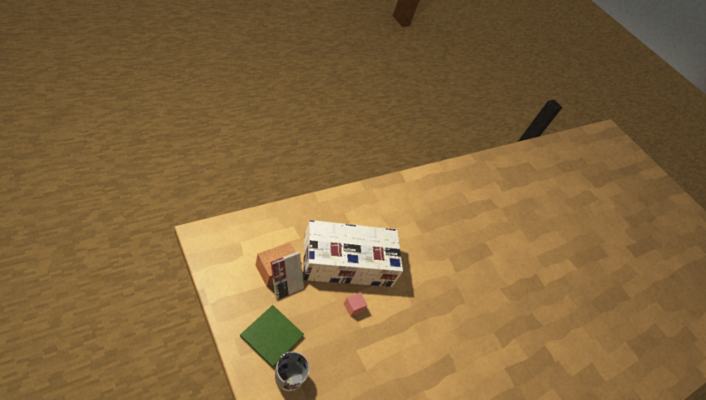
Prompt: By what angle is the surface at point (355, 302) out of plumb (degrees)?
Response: 89

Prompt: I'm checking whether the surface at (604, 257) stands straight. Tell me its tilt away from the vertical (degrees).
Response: 90

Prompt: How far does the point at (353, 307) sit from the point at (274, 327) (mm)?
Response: 163

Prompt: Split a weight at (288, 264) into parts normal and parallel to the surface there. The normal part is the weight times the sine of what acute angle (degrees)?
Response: 32

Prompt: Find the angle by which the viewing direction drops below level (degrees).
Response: 49

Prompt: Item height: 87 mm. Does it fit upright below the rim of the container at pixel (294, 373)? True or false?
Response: False.

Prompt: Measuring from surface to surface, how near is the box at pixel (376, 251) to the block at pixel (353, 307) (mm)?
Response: 33

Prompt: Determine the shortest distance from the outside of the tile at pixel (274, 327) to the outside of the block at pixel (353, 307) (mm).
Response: 108

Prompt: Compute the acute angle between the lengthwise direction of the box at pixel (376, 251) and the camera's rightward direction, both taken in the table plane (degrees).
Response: 3

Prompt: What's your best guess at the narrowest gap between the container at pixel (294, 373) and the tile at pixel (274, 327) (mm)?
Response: 6

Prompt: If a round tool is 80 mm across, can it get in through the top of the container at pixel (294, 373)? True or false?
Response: False.

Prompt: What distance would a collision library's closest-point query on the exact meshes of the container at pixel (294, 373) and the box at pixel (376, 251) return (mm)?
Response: 173

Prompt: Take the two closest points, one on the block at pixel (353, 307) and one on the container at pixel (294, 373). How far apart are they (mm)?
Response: 147

